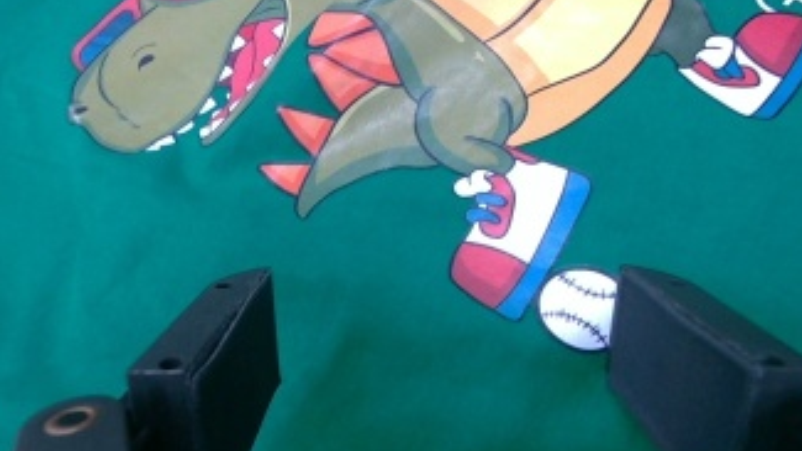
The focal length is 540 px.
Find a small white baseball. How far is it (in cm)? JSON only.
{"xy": [578, 294], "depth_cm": 9.5}
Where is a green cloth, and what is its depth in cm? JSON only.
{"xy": [455, 444], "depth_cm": 9.0}
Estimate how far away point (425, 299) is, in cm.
10.1
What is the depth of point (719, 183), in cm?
9.7
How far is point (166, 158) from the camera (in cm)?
14.0
